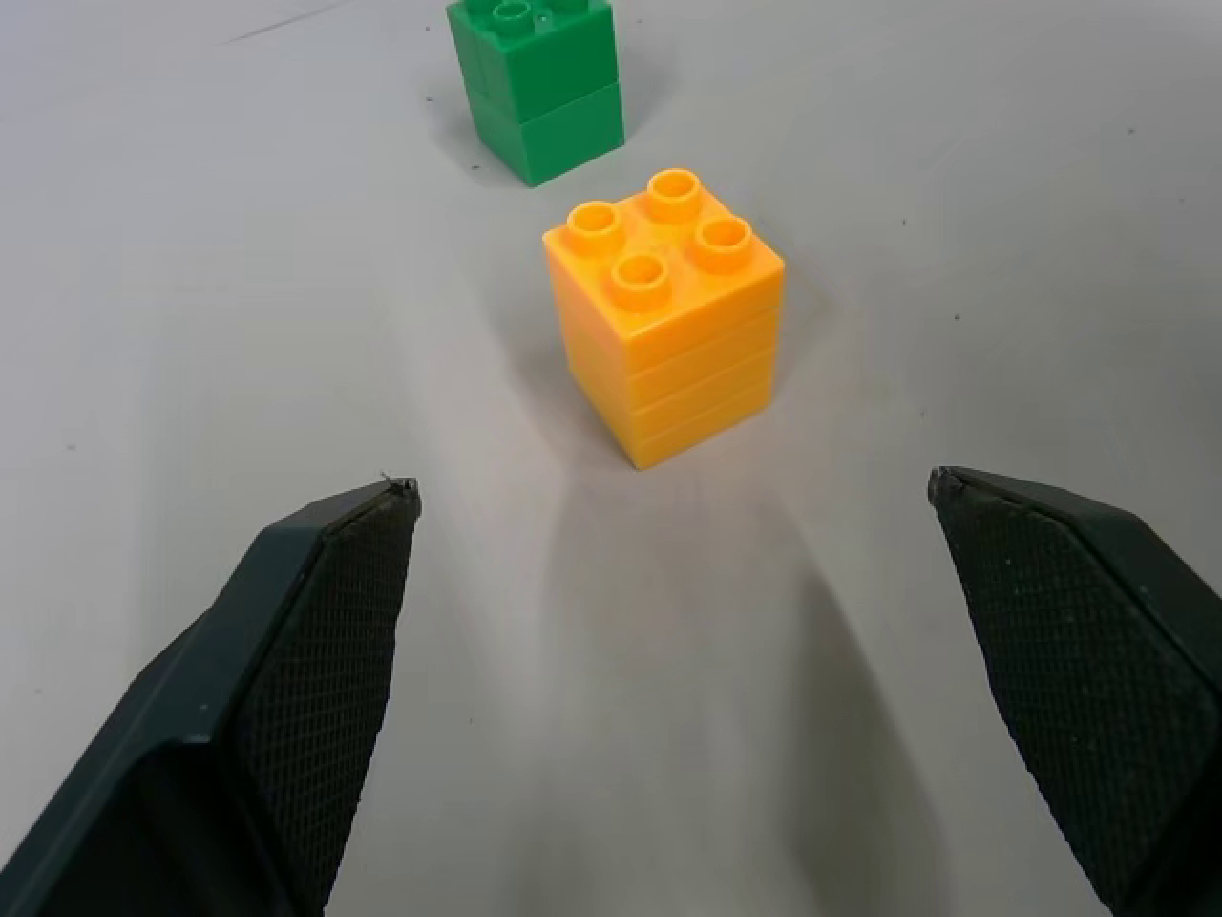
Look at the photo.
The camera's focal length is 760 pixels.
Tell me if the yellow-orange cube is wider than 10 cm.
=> Nope
